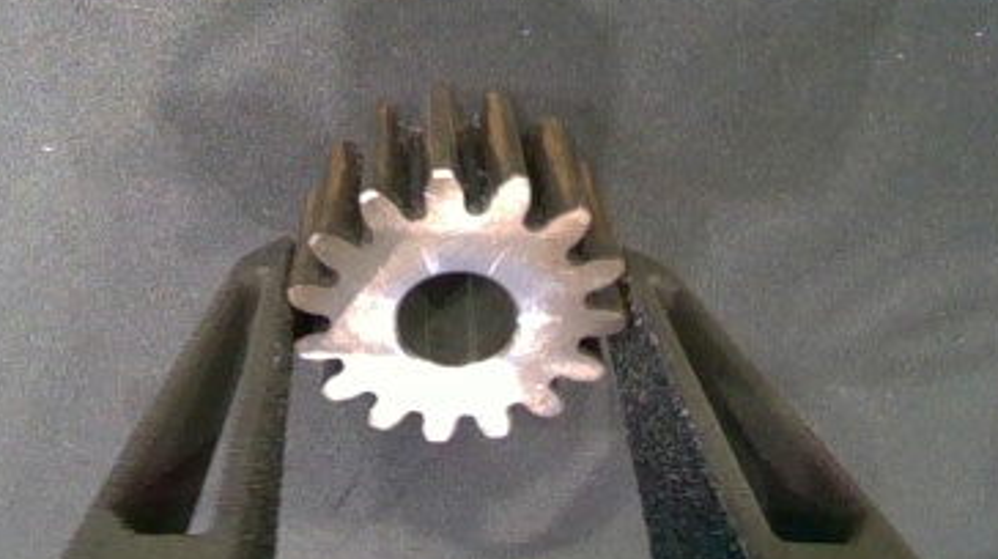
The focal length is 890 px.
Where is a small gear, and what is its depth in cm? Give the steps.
Pixel: (459, 272)
Edges: (381, 115), (508, 418)
Size in the image = sqrt((508 - 381)^2 + (418 - 115)^2) = 329 px
Real size: about 4.4 cm
Distance from the camera = focal length * real size / size in the image = 890 * 4.4 / 329 = 11.9 cm
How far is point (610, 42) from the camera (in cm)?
11.4
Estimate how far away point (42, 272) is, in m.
0.137
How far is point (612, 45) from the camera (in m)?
0.114
